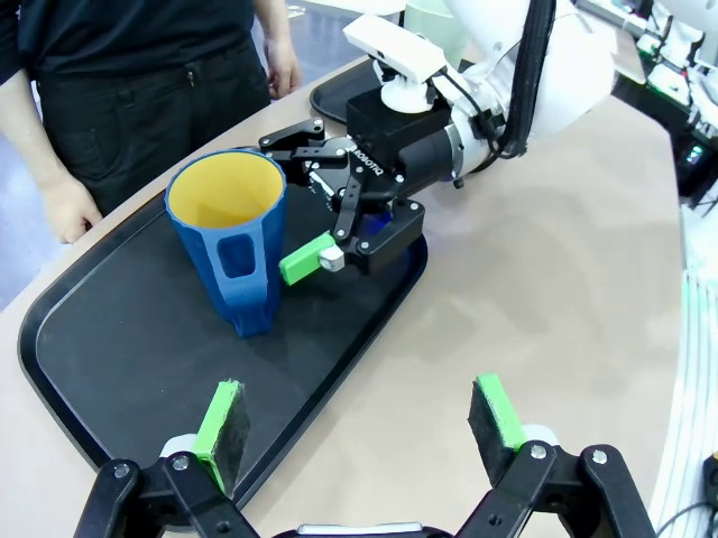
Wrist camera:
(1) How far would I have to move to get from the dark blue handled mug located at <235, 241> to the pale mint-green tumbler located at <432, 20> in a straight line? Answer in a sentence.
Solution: The distance separating the dark blue handled mug located at <235, 241> and the pale mint-green tumbler located at <432, 20> is roughly 362 mm.
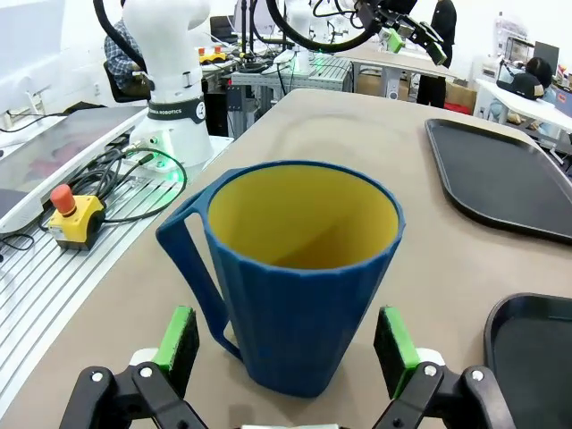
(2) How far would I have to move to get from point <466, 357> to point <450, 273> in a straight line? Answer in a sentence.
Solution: The distance separating point <466, 357> and point <450, 273> is roughly 85 mm.
